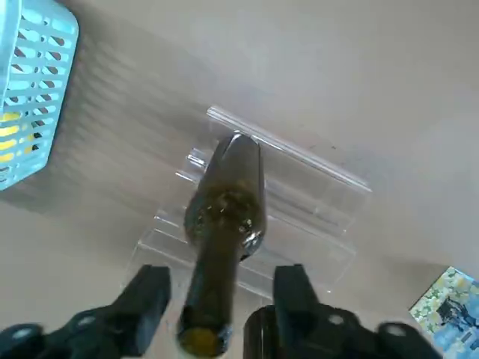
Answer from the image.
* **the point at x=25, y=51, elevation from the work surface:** 114 mm
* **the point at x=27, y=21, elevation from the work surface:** 121 mm
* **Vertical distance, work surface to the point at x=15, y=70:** 125 mm
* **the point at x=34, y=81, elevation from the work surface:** 86 mm
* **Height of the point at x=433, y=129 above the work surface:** 0 mm
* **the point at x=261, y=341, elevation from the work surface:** 188 mm
